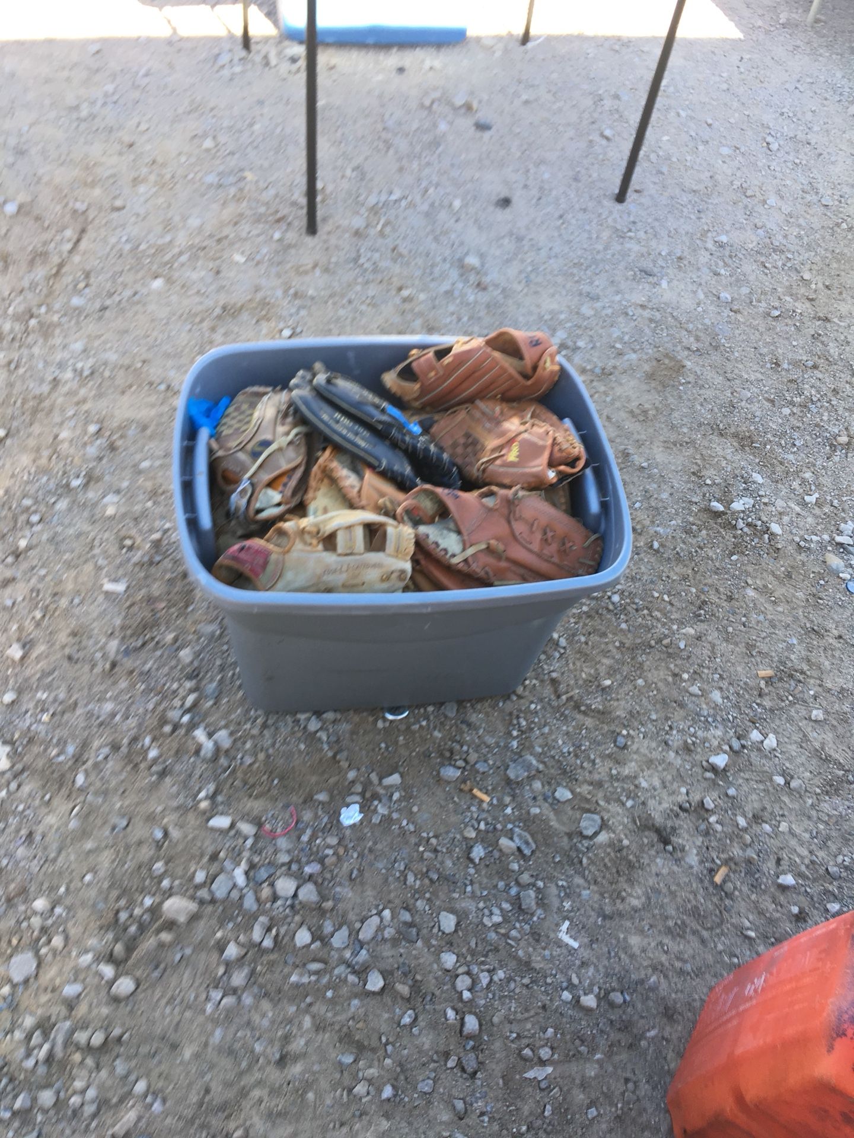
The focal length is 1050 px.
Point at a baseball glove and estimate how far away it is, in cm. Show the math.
Position in the image: (493, 539)
Edge pixels: (398, 518), (600, 550)
Size in the image = sqrt((600 - 398)^2 + (550 - 518)^2) = 205 px
True size: about 26.6 cm
Depth = focal length * true size / size in the image = 1050 * 26.6 / 205 = 136.2 cm
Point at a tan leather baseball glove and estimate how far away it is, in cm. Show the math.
Position in the image: (322, 555)
Edge pixels: (213, 567), (411, 549)
Size in the image = sqrt((411 - 213)^2 + (567 - 549)^2) = 199 px
True size: about 24.0 cm
Depth = focal length * true size / size in the image = 1050 * 24.0 / 199 = 126.6 cm
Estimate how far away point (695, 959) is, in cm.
136.2
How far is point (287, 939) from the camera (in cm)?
132.3
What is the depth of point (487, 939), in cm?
134.6
